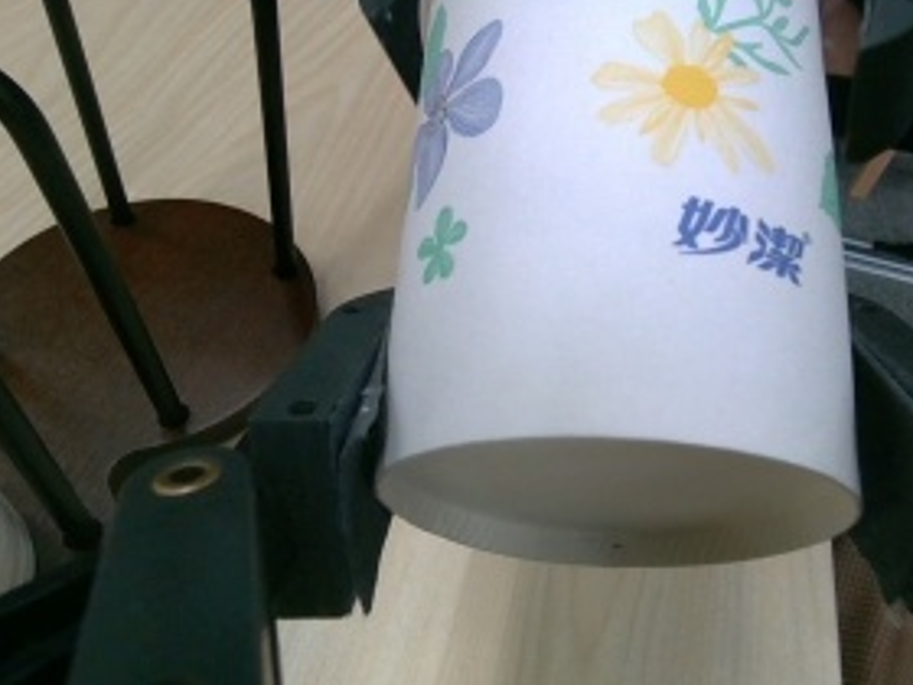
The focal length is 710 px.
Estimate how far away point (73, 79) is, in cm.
21.2
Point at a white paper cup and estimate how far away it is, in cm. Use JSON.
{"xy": [617, 399], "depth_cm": 5.7}
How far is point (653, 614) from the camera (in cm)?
19.9
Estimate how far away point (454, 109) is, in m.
0.077
